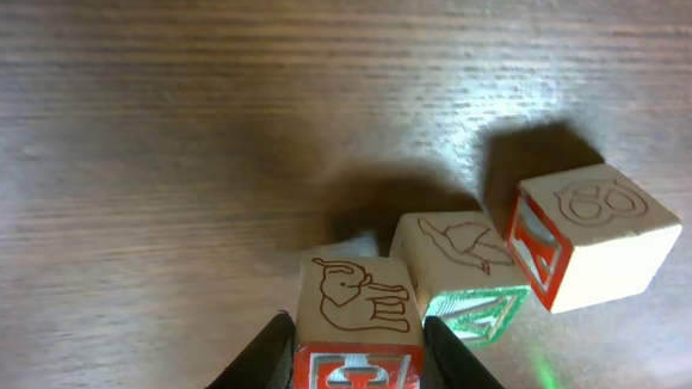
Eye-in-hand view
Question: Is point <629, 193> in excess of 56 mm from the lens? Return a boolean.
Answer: true

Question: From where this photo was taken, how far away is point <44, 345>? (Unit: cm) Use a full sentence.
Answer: The distance between the lens and point <44, 345> is 12.8 cm.

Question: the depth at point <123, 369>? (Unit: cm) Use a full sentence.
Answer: Point <123, 369> has a depth from the camera of 14.5 cm.

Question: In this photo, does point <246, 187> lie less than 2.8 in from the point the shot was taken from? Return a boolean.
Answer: false

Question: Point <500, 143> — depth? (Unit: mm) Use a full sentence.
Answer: Point <500, 143> sits 109 mm from the camera.

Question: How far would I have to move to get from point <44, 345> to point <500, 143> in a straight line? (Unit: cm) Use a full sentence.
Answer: The distance from point <44, 345> to point <500, 143> is 15.8 cm.

